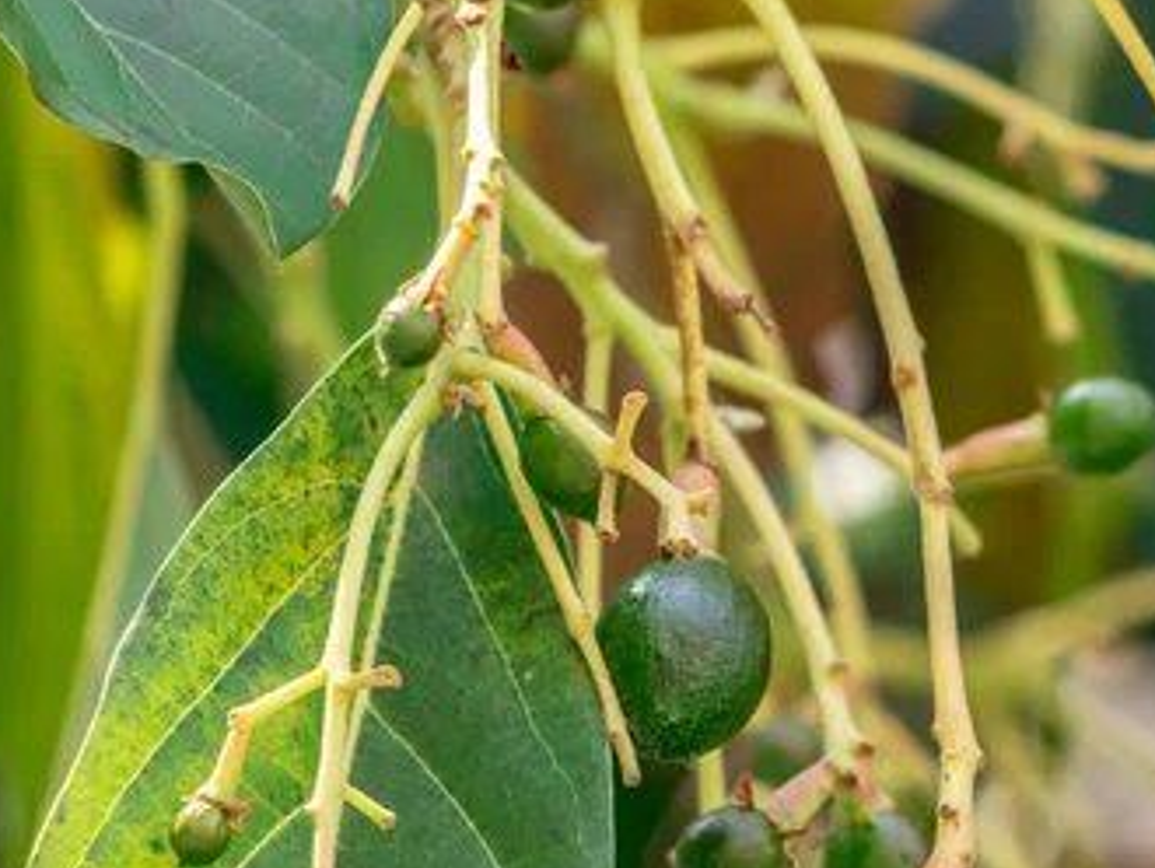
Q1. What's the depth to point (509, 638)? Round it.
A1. 40 centimetres

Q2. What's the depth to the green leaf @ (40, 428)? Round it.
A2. 59 centimetres

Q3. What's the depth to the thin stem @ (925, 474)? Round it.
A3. 38 centimetres

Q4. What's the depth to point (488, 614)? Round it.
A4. 40 centimetres

